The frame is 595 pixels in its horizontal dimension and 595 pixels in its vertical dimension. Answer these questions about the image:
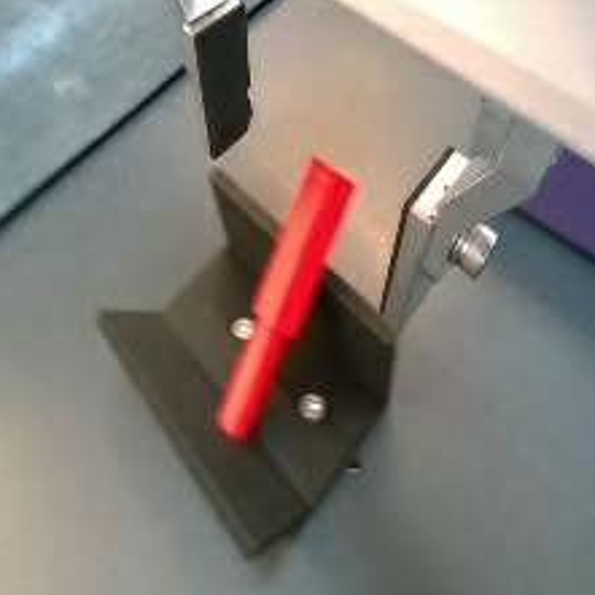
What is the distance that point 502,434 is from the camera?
19.6cm

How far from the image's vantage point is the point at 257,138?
12.11 inches

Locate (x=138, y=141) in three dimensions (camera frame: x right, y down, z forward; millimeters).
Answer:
(-124, -92, 323)

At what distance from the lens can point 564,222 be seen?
9.03 inches

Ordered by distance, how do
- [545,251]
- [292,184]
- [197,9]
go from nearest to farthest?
[197,9]
[545,251]
[292,184]

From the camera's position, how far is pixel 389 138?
291 mm

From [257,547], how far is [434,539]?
79 mm

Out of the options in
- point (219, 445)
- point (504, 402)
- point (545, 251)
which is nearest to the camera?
point (219, 445)

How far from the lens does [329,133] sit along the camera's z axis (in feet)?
0.985

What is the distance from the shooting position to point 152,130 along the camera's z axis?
0.327m

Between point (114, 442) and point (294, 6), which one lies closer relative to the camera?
point (114, 442)

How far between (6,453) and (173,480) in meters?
0.098

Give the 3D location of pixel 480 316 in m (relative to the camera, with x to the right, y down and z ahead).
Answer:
(0.096, 0.007, 0.224)

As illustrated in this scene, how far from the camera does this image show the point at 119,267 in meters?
0.268

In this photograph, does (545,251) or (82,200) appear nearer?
(545,251)

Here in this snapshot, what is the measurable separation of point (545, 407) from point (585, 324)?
0.044 meters

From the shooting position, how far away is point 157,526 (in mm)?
195

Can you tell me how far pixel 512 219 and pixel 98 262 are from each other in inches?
10.20

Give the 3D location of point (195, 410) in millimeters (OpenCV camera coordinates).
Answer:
(-47, 39, 189)

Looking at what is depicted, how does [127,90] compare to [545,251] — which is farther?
[127,90]

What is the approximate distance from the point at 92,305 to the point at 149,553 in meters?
0.123

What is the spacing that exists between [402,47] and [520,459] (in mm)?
250

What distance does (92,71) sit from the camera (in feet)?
1.049
